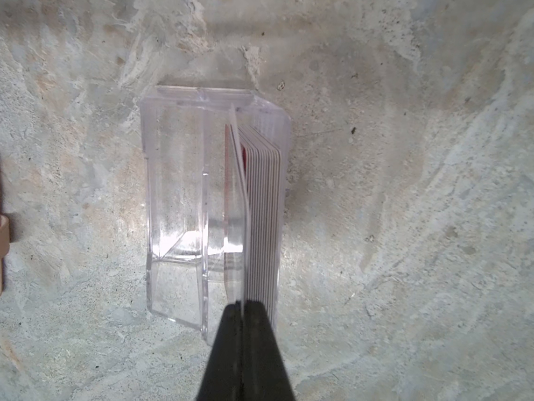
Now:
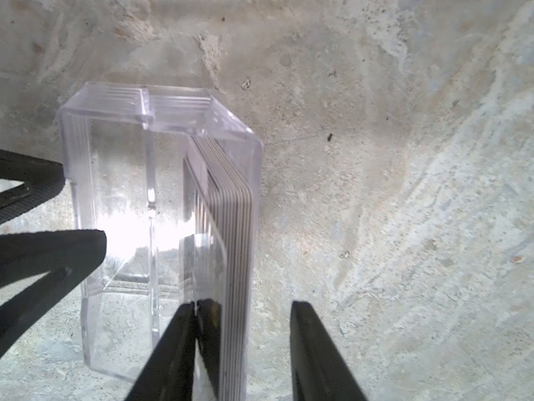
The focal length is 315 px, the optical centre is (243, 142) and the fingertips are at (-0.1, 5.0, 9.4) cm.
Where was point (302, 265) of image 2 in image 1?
[330, 247]
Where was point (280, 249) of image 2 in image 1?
[310, 231]
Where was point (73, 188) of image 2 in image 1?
[145, 162]
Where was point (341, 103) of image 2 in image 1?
[363, 101]
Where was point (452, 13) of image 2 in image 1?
[459, 21]
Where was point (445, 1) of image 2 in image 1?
[452, 11]
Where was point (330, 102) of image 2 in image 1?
[353, 99]
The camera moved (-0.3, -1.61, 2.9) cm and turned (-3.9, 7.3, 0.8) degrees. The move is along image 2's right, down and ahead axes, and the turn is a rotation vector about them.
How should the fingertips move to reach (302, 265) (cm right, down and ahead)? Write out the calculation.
Match in image 1: (330, 247)
Lens distortion: small
Corrected for the turn = (330, 247) rotated by (3.9, -7.3, -0.8) degrees = (288, 220)
Shift in y = 220 − 265 = -45 px
Pixels from centre = 220 − 142 = 78 px
Depth = (focal length × move down − pixels from centre × move ahead) ÷ shift = (315 × (-1.61) − 78 × 2.9) ÷ (-45) = (-507.15 − 226.2) ÷ (-45) = -733.35 ÷ (-45) = 16.3 cm
Right of the camera ≈ 3.1 cm
Down from the camera ≈ 5.9 cm
From the fingertips = (right, down, depth) − fingertips = (3.1, 5.9, 16.3) − (-0.1, 5.0, 9.4) = (3.2, 0.9, 6.9) cm
Between the fingers? no
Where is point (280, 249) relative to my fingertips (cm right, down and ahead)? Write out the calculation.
Match in image 1: (310, 231)
Lens distortion: small
Corrected for the turn = (310, 231) rotated by (3.9, -7.3, -0.8) degrees = (269, 206)
Shift in y = 206 − 249 = -43 px
Pixels from centre = 206 − 142 = 64 px
Depth = (focal length × move down − pixels from centre × move ahead) ÷ shift = (315 × (-1.61) − 64 × 2.9) ÷ (-43) = (-507.15 − 185.6) ÷ (-43) = -692.75 ÷ (-43) = 16.1 cm
Right of the camera ≈ 1.9 cm
Down from the camera ≈ 5.1 cm
From the fingertips = (right, down, depth) − fingertips = (1.9, 5.1, 16.1) − (-0.1, 5.0, 9.4) = (2.0, 0.1, 6.7) cm
Between the fingers? no
